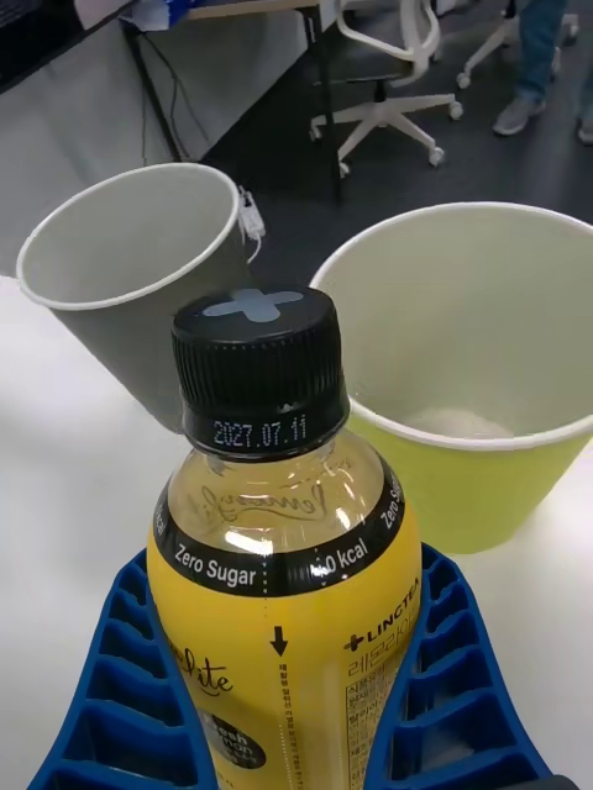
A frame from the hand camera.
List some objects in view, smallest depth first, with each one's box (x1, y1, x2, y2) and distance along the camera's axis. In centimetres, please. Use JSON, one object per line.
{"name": "lime green cup", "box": [311, 202, 593, 553], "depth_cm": 43.0}
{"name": "gray cup", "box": [17, 163, 250, 432], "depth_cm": 53.7}
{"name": "white office chair", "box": [311, 0, 462, 177], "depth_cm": 183.3}
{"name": "white power adapter", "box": [238, 186, 266, 263], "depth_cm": 205.6}
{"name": "white office chair", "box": [457, 0, 579, 89], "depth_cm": 247.8}

